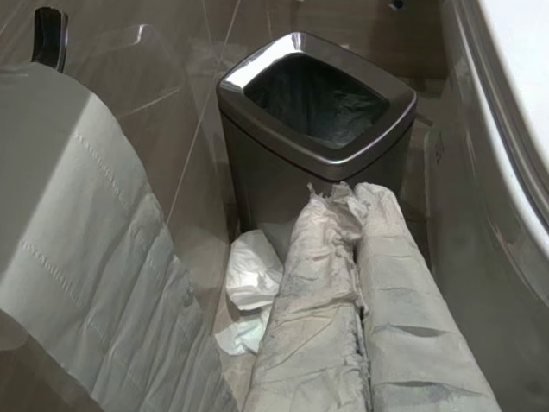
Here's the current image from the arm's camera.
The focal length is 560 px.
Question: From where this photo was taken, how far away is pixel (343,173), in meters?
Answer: 0.635 meters.

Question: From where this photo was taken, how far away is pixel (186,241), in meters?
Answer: 0.688 meters.

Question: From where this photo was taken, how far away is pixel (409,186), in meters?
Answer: 0.984 meters.

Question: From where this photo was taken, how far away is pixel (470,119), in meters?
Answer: 0.532 meters.

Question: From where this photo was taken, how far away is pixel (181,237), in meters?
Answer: 0.671 meters.

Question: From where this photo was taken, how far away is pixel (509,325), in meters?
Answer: 0.577 meters.

